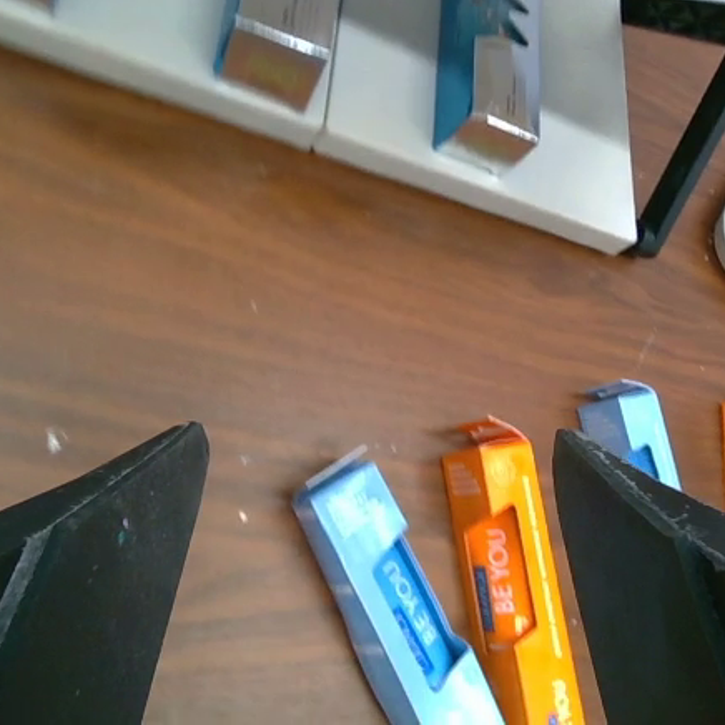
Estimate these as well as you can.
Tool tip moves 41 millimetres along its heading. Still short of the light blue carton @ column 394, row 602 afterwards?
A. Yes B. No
B
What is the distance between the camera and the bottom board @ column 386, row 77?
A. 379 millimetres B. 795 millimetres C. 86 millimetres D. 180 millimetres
A
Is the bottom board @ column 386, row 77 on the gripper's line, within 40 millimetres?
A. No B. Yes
A
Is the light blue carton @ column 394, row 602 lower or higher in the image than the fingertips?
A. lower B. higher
A
